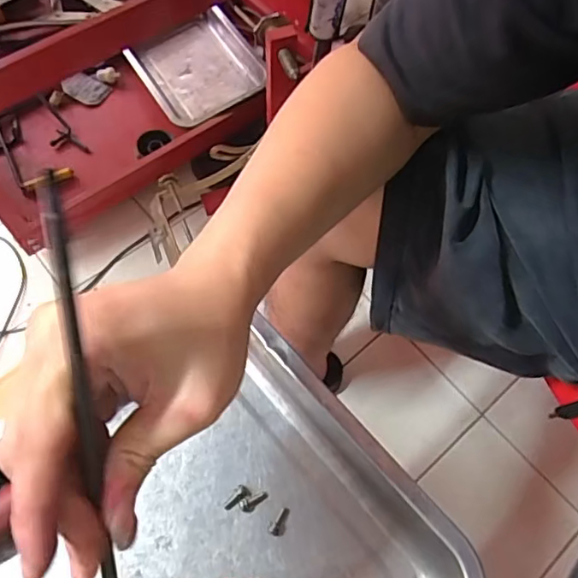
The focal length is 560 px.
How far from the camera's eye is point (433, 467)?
86.2 centimetres

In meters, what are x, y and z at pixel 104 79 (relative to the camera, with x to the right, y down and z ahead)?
(-0.358, -0.408, 1.059)

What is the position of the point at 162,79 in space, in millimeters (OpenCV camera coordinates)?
(-251, -414, 1075)

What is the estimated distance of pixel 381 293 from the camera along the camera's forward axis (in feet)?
1.756

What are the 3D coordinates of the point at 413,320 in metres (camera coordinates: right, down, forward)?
(0.115, 0.028, 0.518)

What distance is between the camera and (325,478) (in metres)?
0.409

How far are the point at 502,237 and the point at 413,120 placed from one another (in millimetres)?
125

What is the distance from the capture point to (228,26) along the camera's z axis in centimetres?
112.0

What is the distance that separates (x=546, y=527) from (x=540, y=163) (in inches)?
24.51

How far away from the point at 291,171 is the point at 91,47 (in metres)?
0.535

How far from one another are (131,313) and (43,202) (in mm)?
802

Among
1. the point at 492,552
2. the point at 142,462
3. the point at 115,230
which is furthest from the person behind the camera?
the point at 115,230

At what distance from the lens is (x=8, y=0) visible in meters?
0.706

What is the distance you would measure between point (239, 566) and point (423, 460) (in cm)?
54.3

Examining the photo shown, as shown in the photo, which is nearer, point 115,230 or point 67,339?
point 67,339

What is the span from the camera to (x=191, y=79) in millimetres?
1074

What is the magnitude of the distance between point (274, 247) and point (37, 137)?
0.886m

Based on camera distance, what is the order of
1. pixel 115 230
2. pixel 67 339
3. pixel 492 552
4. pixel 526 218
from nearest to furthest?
pixel 67 339
pixel 526 218
pixel 492 552
pixel 115 230

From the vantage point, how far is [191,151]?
3.265ft

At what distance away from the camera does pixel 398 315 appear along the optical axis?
1.758ft

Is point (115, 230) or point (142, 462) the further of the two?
point (115, 230)

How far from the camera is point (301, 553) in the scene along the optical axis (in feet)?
1.283

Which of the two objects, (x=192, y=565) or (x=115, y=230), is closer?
(x=192, y=565)
